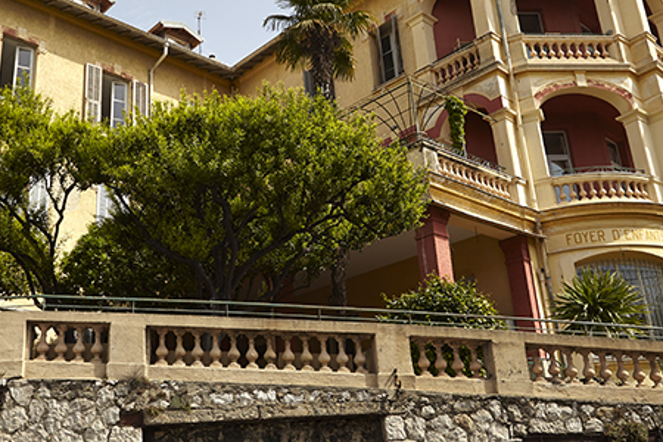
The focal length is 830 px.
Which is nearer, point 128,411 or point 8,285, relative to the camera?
point 128,411

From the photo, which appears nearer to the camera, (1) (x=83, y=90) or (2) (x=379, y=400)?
(2) (x=379, y=400)

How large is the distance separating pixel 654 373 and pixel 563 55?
1039 cm

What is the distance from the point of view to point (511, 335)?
36.4ft

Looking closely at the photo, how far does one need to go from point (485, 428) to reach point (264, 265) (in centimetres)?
589

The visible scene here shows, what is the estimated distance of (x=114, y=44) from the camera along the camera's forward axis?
884 inches

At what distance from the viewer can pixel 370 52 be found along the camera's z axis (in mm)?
22714

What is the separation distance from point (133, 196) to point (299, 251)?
10.2 ft

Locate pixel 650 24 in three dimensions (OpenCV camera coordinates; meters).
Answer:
(8.54, -5.28, 22.65)

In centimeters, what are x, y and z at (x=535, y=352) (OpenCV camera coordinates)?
(281, 182, 1160)

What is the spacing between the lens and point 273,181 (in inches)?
522

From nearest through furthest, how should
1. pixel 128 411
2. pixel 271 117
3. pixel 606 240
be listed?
pixel 128 411, pixel 271 117, pixel 606 240

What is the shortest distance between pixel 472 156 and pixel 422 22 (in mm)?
4499

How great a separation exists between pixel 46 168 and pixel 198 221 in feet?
9.02

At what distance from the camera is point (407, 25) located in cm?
2190

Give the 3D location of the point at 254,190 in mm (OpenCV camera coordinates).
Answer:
(-1251, -487, 13259)

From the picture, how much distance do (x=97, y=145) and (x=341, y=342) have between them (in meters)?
5.72

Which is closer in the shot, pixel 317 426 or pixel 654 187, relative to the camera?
pixel 317 426

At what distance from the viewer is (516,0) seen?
22188 millimetres

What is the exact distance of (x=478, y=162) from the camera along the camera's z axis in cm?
1828

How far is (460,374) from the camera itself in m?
11.0

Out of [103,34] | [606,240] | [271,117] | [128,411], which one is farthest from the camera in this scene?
[103,34]

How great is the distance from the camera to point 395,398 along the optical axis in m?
10.3
